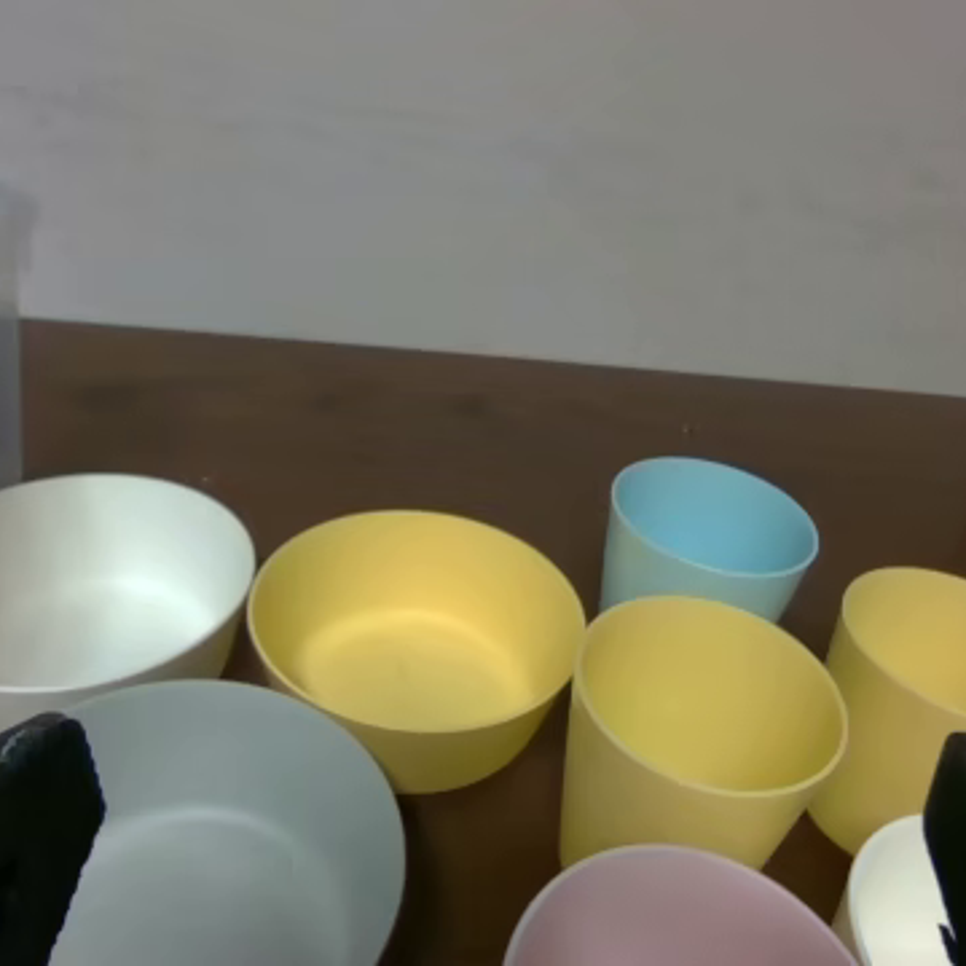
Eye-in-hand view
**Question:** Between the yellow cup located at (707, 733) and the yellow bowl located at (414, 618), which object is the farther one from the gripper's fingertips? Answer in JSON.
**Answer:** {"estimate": "yellow bowl"}

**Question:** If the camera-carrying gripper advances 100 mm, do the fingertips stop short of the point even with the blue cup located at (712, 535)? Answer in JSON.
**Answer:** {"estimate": true}

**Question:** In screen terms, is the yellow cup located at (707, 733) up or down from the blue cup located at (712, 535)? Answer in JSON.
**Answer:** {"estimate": "down"}

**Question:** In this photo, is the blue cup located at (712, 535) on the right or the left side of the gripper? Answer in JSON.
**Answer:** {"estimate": "right"}

